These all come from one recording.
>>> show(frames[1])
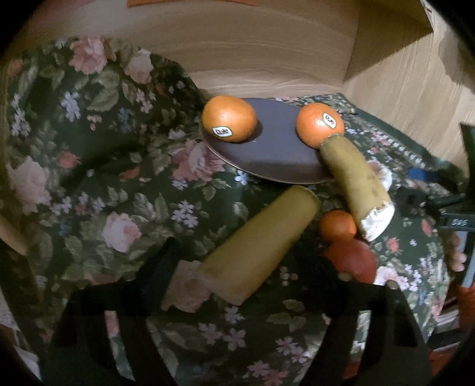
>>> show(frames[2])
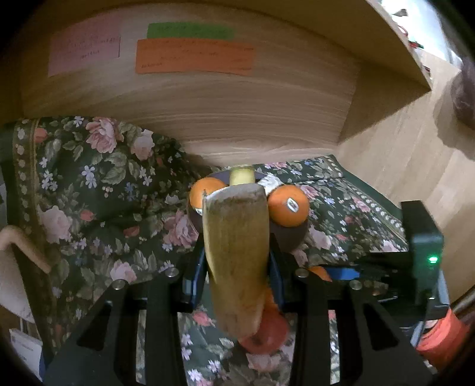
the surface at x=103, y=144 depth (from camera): 0.179 m
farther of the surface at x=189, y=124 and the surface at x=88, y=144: The surface at x=189, y=124
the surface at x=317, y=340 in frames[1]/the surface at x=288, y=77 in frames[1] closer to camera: The surface at x=317, y=340 in frames[1]
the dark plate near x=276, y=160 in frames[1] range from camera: 0.191 m
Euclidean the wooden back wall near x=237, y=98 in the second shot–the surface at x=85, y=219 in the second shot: 0.317 m
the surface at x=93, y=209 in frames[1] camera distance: 0.133 m
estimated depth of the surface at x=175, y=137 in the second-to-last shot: 0.213 m
